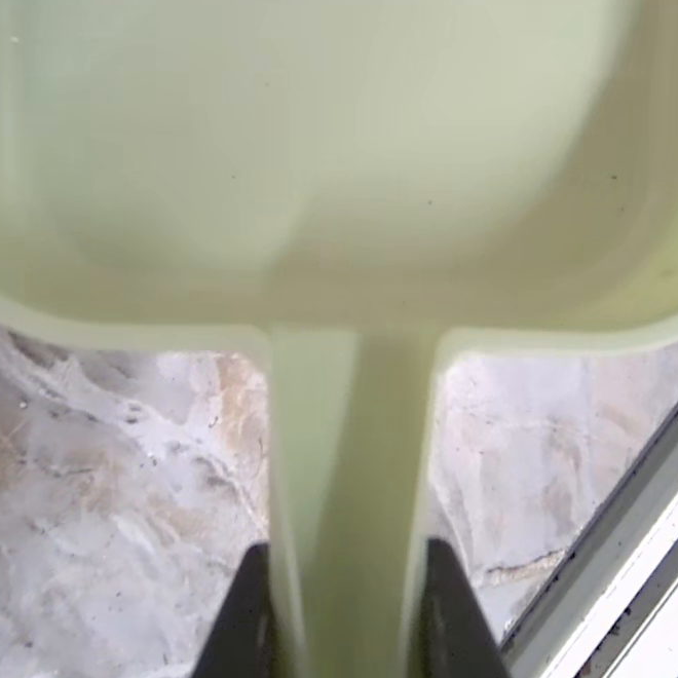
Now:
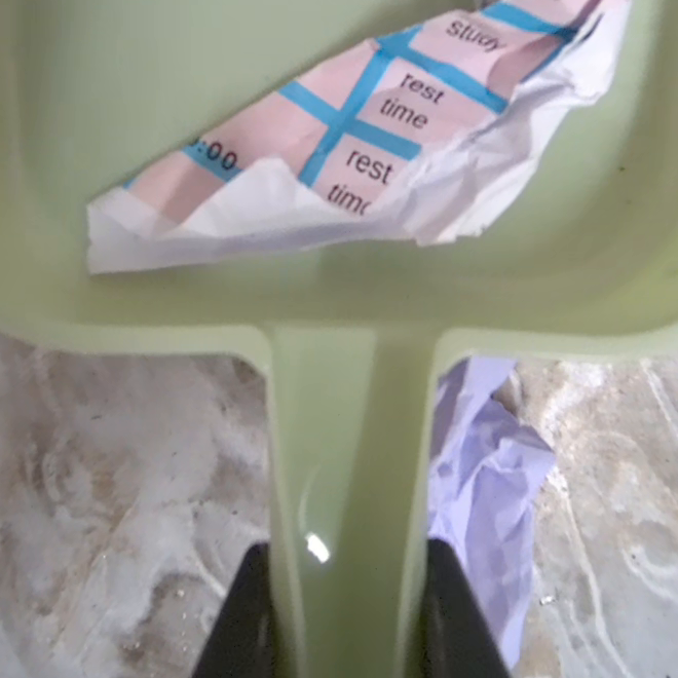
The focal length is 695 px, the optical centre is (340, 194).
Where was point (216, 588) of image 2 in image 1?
out of view
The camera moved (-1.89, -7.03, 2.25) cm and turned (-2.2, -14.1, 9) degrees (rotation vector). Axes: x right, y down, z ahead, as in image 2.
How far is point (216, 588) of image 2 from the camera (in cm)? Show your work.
Match in image 1: out of view, so can't triangulate
Depth by eye ≈ 15.7 cm
